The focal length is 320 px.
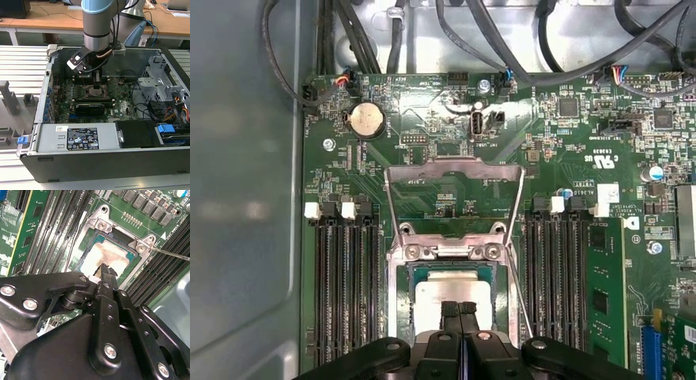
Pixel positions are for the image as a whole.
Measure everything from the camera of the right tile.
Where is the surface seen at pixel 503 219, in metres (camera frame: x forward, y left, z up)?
(0.187, -0.037, -0.016)

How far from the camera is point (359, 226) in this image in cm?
18.3

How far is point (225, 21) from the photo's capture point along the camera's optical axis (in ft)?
0.41

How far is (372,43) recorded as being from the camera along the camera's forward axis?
212 millimetres

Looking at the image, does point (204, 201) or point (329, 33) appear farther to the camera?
point (329, 33)

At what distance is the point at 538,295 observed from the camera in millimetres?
182

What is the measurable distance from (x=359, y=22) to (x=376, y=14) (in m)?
0.02

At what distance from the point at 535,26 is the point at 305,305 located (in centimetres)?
22.7

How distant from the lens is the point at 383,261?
0.18 metres

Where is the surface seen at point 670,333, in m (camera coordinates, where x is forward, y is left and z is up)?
(0.164, -0.122, -0.074)

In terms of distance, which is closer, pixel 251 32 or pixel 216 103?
pixel 216 103

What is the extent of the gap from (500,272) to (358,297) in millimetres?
83

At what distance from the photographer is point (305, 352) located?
18.2cm

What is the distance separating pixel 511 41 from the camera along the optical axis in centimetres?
20.7

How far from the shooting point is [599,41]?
207 mm

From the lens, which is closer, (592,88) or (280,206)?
(280,206)

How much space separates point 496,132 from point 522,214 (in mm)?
52
